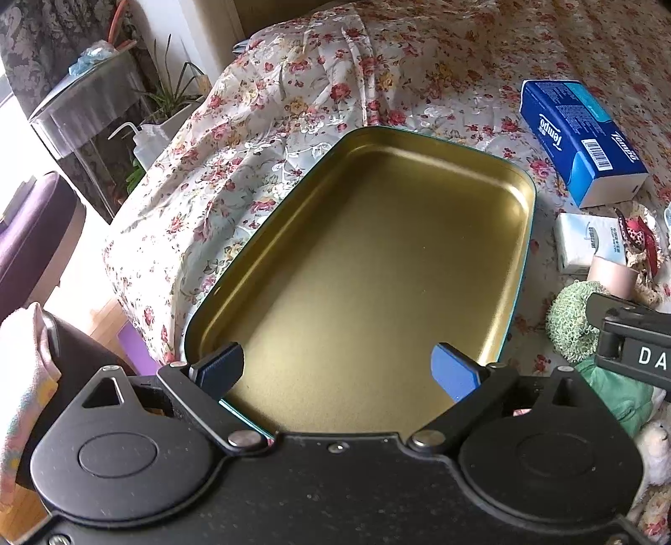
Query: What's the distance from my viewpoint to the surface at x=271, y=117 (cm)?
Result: It's about 37.4 centimetres away.
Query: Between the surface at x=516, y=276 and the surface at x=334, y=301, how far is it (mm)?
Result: Just about 147 millimetres.
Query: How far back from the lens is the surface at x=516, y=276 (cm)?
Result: 22.0 centimetres from the camera.
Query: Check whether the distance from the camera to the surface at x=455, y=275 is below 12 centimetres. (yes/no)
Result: No.
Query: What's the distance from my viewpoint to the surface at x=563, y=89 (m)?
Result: Estimated at 0.249 metres.
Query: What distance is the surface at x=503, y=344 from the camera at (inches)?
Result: That's 7.0 inches.
